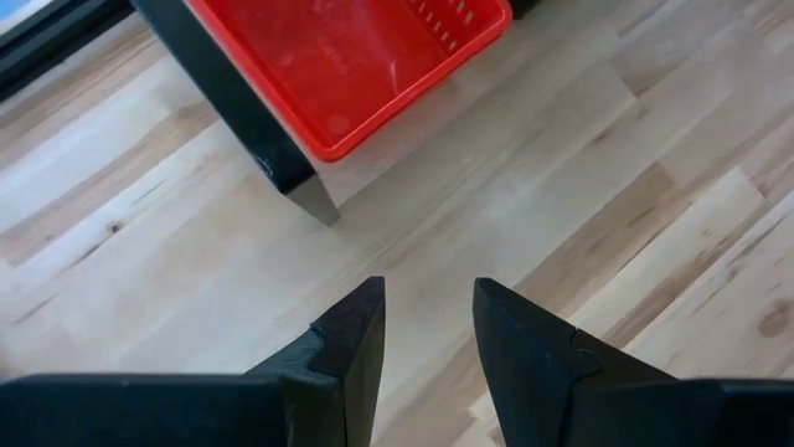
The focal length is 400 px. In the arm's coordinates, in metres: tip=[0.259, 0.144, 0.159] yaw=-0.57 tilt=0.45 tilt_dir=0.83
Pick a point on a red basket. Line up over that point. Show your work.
Red basket: at (347, 62)
Spot straight below the gripper: (394, 277)
Gap right in the picture ≈ -0.031 m
Gap up in the picture ≈ 0.128 m
Picture right, in the arm's axes = (cos(yaw), sin(yaw)) = (cos(-0.57), sin(-0.57)) = (0.842, -0.540)
Picture up, in the arm's axes = (-sin(yaw), cos(yaw)) = (0.540, 0.842)
Move = gap right × picture right + gap up × picture up = -0.031 × (0.842, -0.540) + 0.128 × (0.540, 0.842) = (0.043, 0.125) m
Goal = tip + move = (0.259, 0.144) + (0.043, 0.125) = (0.302, 0.269) m
Length of the move = √(0.043² + 0.125²) = 0.132 m
Lined up already (within 0.02 m)? 0.132 ≥ 0.02, so no
